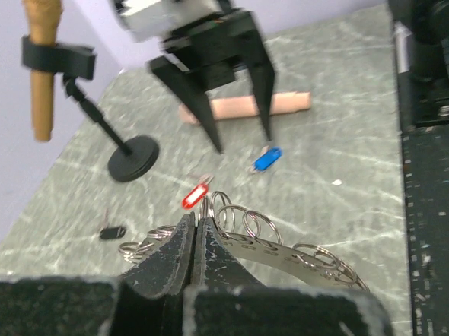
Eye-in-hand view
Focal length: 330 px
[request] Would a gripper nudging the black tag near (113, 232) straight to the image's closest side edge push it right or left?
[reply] Left.
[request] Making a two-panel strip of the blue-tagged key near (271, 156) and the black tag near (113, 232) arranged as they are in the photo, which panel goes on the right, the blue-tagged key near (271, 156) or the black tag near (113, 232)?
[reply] The blue-tagged key.
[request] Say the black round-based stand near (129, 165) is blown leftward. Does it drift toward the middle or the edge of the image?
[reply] The edge.
